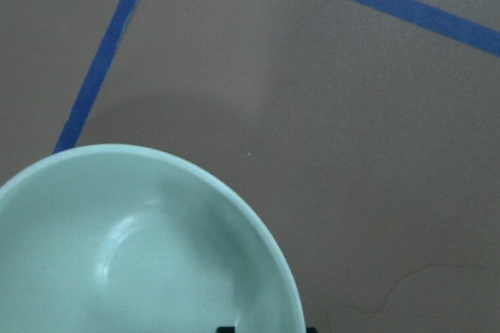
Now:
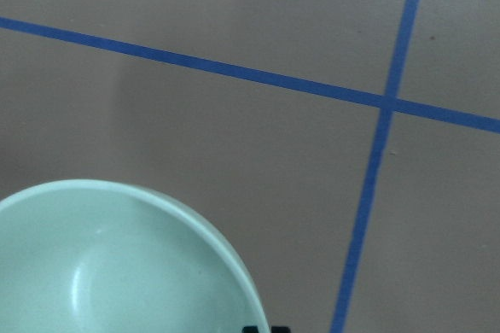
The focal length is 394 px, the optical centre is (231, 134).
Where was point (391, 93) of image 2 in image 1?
out of view
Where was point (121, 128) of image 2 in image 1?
out of view
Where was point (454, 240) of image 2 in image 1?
[216, 139]
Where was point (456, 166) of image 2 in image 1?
[241, 25]
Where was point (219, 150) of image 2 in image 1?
out of view
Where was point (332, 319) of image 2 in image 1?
hidden
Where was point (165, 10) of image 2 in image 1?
out of view
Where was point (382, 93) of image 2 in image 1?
out of view
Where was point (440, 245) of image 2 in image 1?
[195, 145]
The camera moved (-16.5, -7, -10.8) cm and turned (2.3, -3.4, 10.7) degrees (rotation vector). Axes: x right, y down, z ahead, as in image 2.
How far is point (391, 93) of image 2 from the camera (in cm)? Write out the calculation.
Same point in image 1: out of view, so can't triangulate
Depth by eye ≈ 31.1 cm
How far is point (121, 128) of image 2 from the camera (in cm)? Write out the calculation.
Same point in image 1: out of view, so can't triangulate
Depth by eye ≈ 36.2 cm
